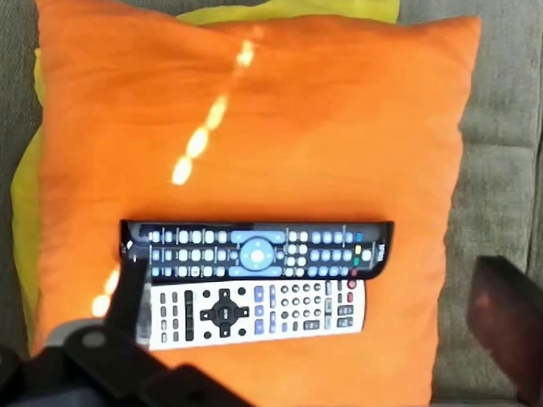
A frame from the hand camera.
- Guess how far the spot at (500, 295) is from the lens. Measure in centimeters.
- 15.3 centimeters
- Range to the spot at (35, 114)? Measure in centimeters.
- 59.4 centimeters
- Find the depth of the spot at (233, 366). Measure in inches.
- 18.9 inches
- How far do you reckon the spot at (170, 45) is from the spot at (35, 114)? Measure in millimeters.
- 213 millimeters
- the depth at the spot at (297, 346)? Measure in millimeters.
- 491 millimeters
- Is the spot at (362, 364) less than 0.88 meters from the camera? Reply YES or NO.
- YES
